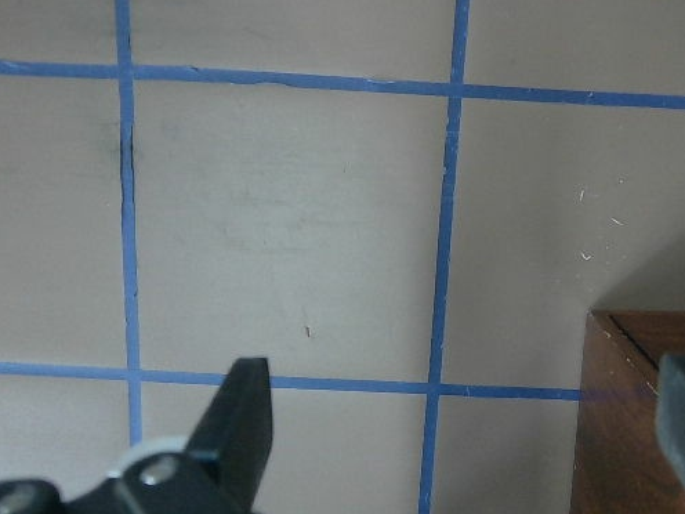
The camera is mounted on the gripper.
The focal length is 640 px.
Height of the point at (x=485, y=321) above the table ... 0 mm.
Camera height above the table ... 474 mm.
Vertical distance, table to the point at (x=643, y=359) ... 85 mm.
